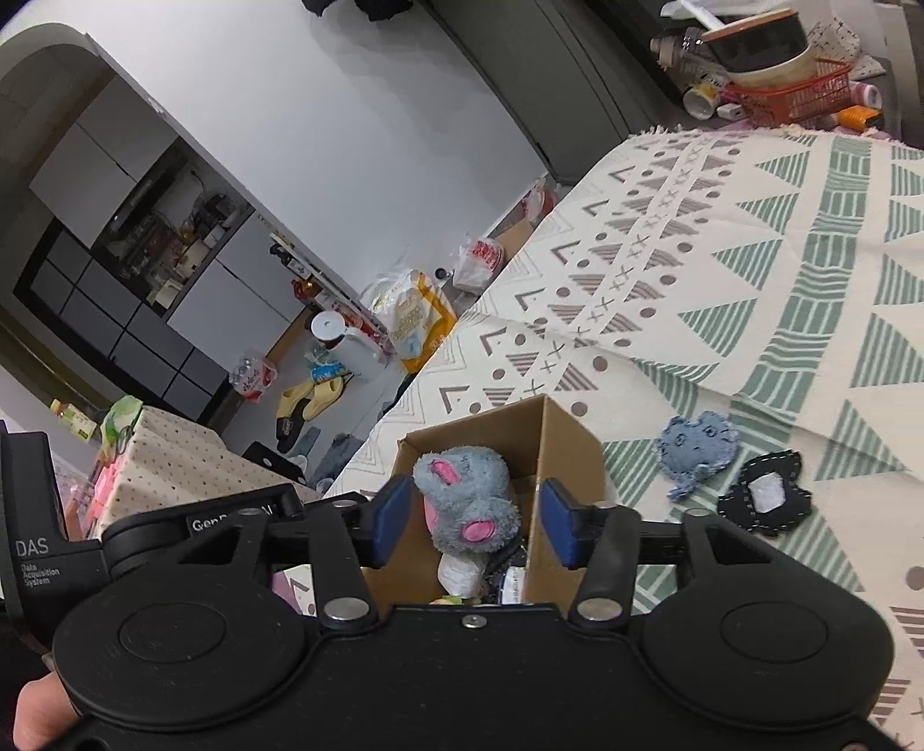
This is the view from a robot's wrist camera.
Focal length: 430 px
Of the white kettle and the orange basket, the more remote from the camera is the white kettle.
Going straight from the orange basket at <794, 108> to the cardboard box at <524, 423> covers 53.2 centimetres.
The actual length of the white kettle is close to 30.8 centimetres.
